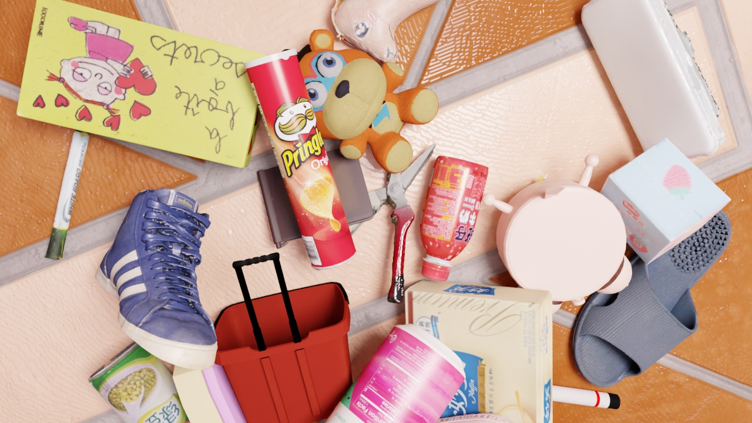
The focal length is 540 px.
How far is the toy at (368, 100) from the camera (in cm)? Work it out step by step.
Opposite edges: (301, 58), (430, 121)
Real size parallel to the image plane ≈ 15.4 cm
Size in pixels = √((430 − 301)² + (121 − 58)²) = 144 px
Distance from the camera = focal length × real size / size in pixels = 540 × 15.4 / 144 = 57.8 cm
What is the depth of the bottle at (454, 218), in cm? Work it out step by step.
Opposite edges: (463, 159), (432, 279)
Real size parallel to the image plane ≈ 14.0 cm
Size in pixels = √((463 − 432)² + (279 − 159)²) = 124 px
Distance from the camera = focal length × real size / size in pixels = 540 × 14.0 / 124 = 61.0 cm
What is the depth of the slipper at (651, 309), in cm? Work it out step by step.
Opposite edges: (573, 357), (731, 234)
Real size parallel to the image plane ≈ 23.5 cm
Size in pixels = √((731 − 573)² + (357 − 234)²) = 200 px
Distance from the camera = focal length × real size / size in pixels = 540 × 23.5 / 200 = 63.5 cm
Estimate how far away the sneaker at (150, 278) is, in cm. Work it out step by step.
Opposite edges: (165, 188), (175, 365)
Real size parallel to the image plane ≈ 17.3 cm
Size in pixels = √((175 − 165)² + (365 − 188)²) = 177 px
Distance from the camera = focal length × real size / size in pixels = 540 × 17.3 / 177 = 52.8 cm
